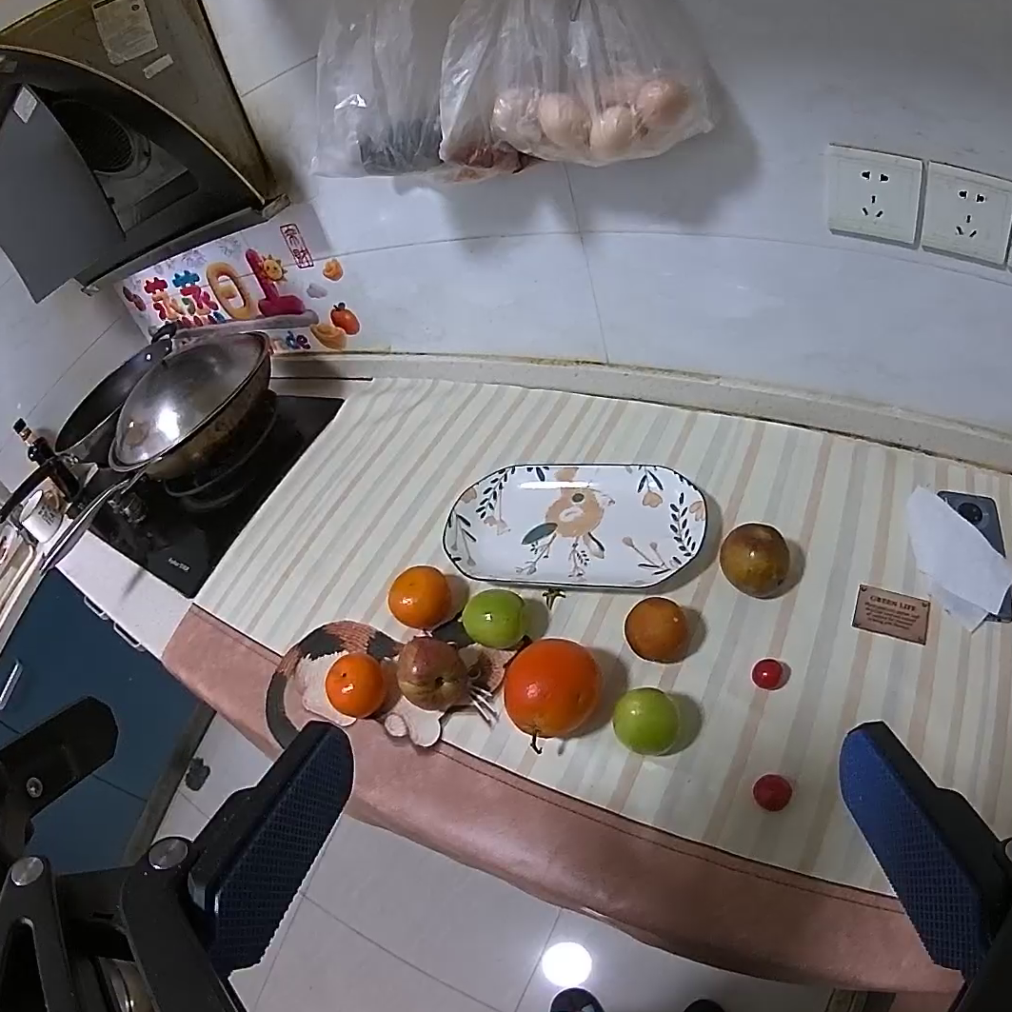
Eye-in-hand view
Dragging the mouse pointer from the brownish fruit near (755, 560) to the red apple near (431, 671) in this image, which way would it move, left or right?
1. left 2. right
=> 1
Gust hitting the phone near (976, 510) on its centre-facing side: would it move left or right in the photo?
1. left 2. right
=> 2
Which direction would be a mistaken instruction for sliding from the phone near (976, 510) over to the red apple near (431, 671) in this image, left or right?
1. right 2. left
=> 1
